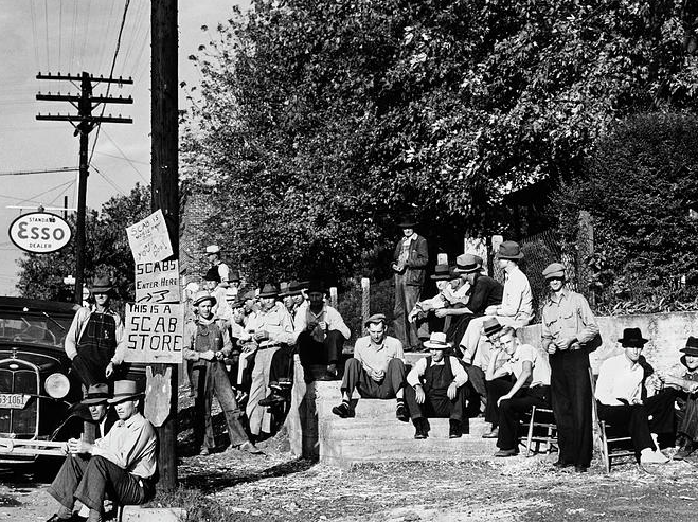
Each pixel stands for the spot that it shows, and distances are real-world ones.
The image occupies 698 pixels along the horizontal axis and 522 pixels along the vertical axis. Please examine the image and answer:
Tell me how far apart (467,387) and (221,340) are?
12.7 feet

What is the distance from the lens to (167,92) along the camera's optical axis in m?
9.86

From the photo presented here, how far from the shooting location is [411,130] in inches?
794

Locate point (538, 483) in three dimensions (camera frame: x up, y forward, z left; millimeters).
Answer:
(-2057, 9614, -1753)

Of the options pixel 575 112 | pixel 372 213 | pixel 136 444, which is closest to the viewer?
pixel 136 444

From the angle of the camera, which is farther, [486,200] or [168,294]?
[486,200]

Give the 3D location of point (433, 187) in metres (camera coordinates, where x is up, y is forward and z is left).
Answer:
(1.36, 19.51, -1.58)

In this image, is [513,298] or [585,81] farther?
[585,81]

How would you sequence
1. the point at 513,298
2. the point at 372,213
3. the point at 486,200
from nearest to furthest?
the point at 513,298 → the point at 486,200 → the point at 372,213

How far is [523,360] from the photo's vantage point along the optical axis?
11.0m

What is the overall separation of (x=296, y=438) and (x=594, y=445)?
12.9ft

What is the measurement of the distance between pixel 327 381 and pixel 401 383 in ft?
4.50

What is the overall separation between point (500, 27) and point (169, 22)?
10.0m

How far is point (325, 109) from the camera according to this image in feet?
88.6

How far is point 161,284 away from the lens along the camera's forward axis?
9.79m

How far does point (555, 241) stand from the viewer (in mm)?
15378

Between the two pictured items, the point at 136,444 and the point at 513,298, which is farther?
the point at 513,298

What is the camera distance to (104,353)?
12152 millimetres

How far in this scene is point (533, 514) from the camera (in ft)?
27.0

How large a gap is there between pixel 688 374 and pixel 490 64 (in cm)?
856

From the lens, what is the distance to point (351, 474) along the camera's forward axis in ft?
36.1

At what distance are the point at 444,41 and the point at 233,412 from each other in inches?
331

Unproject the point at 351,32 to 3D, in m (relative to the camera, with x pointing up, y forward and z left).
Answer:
(4.27, 19.69, -0.04)
